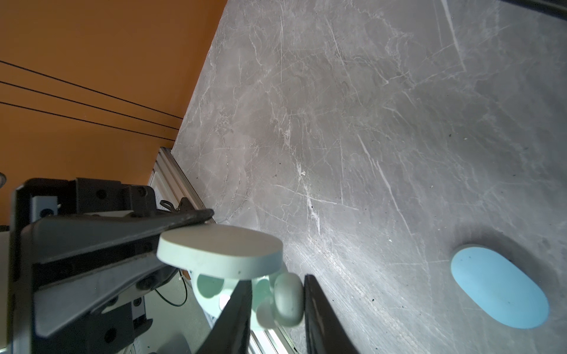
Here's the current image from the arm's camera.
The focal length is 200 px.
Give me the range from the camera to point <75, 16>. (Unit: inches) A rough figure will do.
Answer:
15 inches
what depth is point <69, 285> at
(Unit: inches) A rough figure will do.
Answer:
3 inches
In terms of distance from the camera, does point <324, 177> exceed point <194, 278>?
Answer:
yep
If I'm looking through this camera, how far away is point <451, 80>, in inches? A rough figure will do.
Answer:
8 inches
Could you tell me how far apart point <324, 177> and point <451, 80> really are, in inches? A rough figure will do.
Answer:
7 inches
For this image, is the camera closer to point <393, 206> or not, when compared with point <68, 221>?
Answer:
nope
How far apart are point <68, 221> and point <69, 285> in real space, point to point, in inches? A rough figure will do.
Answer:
1 inch
